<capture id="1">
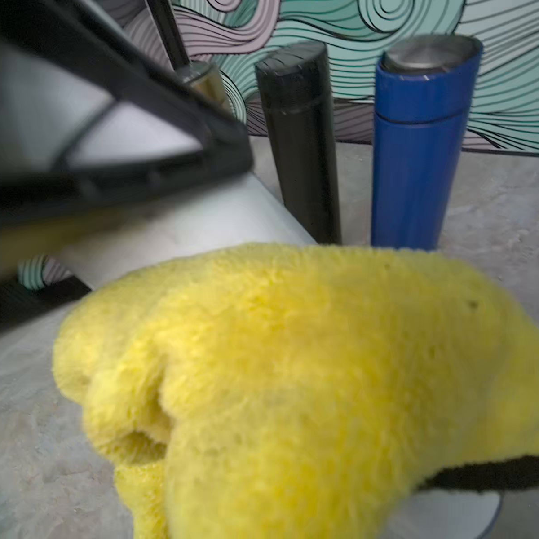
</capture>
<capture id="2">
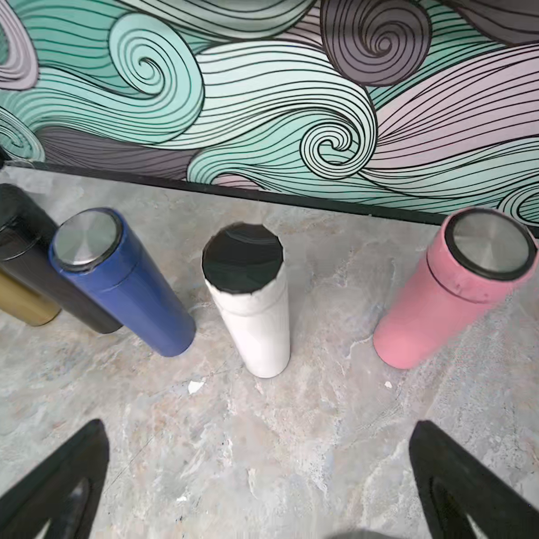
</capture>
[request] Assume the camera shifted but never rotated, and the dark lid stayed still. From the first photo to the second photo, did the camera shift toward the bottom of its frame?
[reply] no
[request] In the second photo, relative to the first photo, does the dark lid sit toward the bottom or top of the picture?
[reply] bottom
